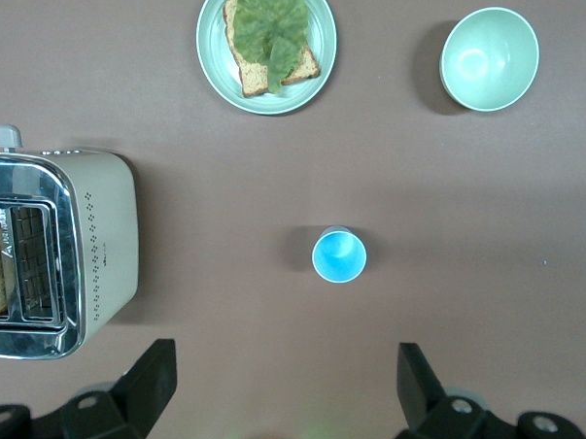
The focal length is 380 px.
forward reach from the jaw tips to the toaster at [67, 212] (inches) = 10.4
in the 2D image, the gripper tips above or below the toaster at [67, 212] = below
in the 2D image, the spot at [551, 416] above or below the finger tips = below
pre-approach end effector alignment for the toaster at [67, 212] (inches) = left 10.5; up 1.9
